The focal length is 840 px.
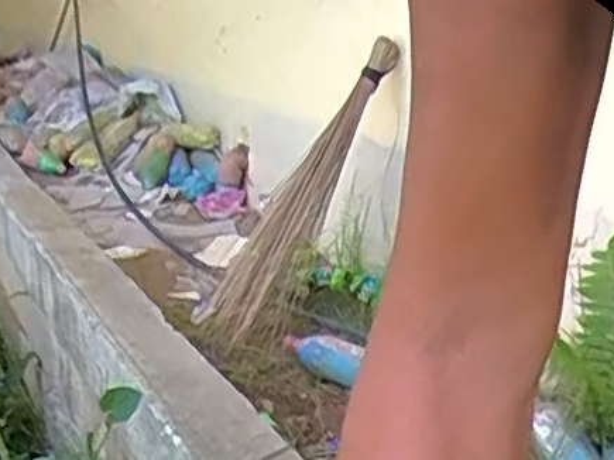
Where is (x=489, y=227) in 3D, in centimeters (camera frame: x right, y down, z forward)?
(6.2, -0.1, 29.0)

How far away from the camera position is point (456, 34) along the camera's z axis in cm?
28.1

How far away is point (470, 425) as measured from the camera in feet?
0.994

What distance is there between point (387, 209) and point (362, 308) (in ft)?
0.812

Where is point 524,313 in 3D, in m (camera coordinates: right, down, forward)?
(0.079, 0.030, 0.307)

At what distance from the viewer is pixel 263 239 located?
1.858 m

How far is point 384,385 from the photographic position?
31.1 centimetres

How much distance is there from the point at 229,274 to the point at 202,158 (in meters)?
0.922

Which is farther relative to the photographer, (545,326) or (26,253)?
(26,253)

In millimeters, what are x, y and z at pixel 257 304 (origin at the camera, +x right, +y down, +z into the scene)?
(-108, 162, 1836)

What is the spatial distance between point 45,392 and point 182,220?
2.229ft

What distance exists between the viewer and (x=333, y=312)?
1947 mm

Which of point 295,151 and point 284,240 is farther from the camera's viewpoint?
point 295,151

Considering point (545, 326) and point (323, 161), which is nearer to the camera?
point (545, 326)

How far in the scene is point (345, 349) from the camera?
1.762 meters

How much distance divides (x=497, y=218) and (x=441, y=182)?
0.90 inches

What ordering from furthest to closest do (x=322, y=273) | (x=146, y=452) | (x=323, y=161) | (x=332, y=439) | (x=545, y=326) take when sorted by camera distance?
(x=322, y=273), (x=323, y=161), (x=332, y=439), (x=146, y=452), (x=545, y=326)

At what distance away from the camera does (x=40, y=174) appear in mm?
2737

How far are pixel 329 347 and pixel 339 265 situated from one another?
1.222ft

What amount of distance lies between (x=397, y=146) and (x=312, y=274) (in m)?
0.378

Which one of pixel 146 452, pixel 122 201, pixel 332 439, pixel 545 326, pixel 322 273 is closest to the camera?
pixel 545 326

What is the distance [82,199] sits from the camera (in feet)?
8.529

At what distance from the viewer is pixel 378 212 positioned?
205.4 centimetres
